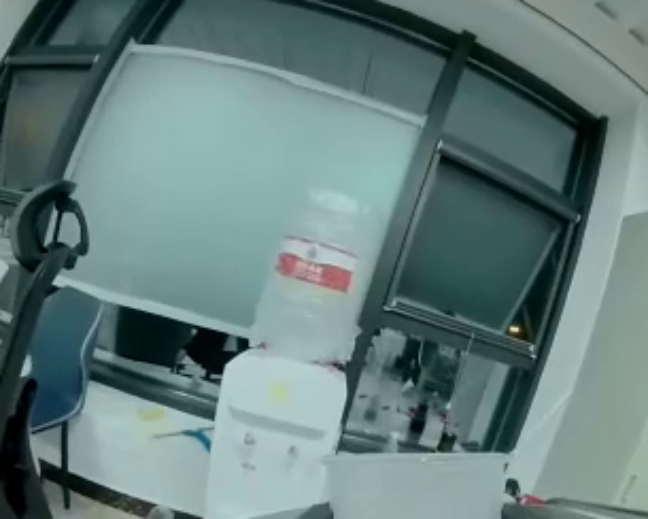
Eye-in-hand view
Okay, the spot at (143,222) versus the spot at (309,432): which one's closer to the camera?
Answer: spot at (309,432)
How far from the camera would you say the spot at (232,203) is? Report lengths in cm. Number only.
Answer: 150
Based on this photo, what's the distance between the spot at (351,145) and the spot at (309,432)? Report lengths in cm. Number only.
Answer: 124
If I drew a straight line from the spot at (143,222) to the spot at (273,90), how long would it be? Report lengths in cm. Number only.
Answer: 83
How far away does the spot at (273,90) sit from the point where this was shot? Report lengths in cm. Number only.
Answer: 157
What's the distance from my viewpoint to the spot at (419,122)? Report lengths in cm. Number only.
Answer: 152
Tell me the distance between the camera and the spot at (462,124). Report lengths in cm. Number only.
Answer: 159
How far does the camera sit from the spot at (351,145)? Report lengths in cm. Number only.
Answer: 152
